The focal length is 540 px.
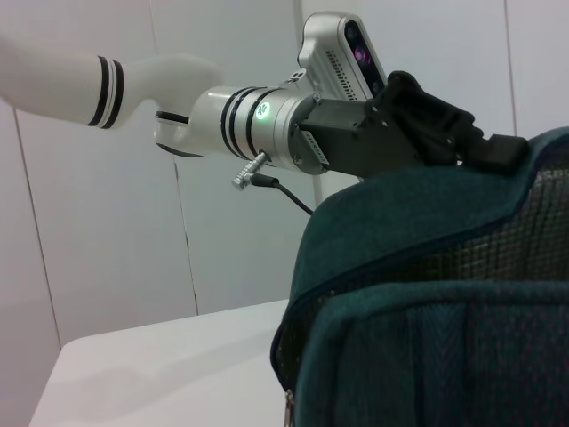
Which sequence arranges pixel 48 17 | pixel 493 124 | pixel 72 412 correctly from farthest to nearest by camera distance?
pixel 48 17 → pixel 493 124 → pixel 72 412

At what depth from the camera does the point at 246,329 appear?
658mm

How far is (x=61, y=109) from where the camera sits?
466mm

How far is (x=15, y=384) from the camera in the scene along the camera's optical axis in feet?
4.607

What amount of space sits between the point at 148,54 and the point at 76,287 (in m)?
0.621

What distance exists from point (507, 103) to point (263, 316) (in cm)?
40.8

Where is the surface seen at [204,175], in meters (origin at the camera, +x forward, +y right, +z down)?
(1.410, -0.225, -0.105)

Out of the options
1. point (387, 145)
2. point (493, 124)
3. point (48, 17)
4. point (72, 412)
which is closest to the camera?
point (387, 145)

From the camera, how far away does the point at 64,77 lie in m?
0.453

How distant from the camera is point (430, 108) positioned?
1.058ft

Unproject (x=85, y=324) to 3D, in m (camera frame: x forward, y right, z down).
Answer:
(1.415, -0.534, 0.283)

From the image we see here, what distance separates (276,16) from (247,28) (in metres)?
0.082

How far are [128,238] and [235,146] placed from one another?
3.307ft

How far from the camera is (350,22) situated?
428mm

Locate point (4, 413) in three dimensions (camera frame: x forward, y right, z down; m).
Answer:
(1.409, -0.743, 0.514)

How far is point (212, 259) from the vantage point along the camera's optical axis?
1445 mm

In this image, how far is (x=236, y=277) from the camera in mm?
1462

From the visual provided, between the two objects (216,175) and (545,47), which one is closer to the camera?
(545,47)

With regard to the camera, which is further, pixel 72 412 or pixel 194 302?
pixel 194 302

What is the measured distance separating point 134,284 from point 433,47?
0.975m

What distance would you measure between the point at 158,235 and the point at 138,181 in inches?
5.91

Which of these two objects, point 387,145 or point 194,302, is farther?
point 194,302

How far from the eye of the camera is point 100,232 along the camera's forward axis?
1.388 meters
